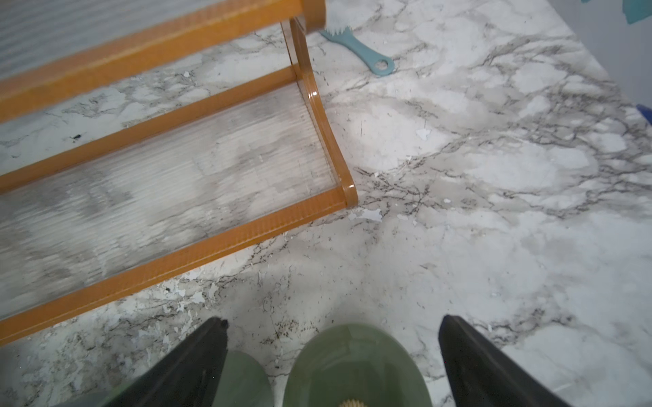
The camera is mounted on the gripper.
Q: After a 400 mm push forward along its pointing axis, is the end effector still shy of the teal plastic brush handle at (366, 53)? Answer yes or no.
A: No
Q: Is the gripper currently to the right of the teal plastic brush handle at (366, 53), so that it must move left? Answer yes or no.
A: No
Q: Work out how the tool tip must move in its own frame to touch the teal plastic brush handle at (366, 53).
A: 49 mm right, 117 mm up, 290 mm forward
